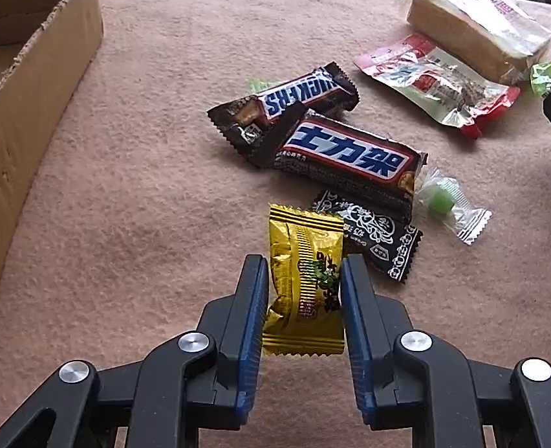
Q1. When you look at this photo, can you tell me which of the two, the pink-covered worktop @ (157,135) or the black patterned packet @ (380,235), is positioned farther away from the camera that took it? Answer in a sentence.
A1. The pink-covered worktop is deeper.

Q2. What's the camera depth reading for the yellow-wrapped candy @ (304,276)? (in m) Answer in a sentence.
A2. I'd estimate 0.115 metres.

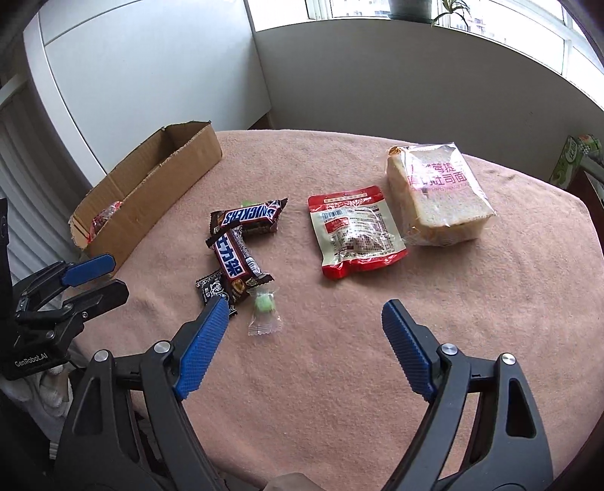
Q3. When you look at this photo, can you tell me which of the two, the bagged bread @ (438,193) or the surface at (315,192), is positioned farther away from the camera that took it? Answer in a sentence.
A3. The surface at (315,192) is deeper.

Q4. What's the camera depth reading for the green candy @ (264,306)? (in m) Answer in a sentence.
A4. I'd estimate 0.172 metres.

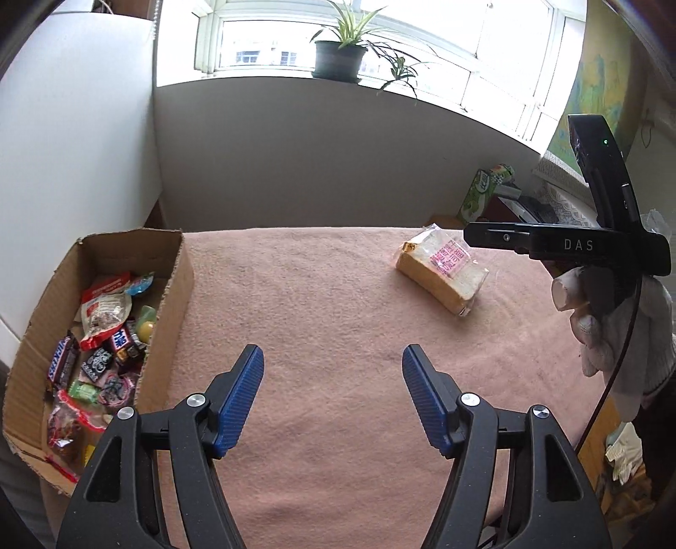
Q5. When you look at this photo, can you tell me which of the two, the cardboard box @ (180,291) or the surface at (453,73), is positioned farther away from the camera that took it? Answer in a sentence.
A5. The surface at (453,73) is deeper.

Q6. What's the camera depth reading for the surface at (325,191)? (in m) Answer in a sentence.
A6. I'd estimate 0.806 metres.

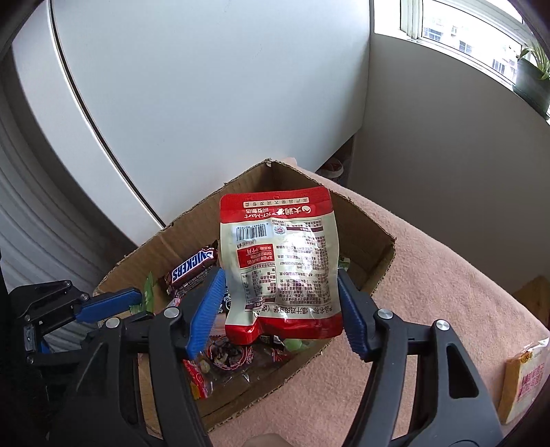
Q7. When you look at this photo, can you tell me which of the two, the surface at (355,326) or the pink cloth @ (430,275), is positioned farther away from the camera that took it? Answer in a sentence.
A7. The pink cloth @ (430,275) is deeper.

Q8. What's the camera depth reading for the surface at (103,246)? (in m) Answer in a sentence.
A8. I'd estimate 0.286 metres.

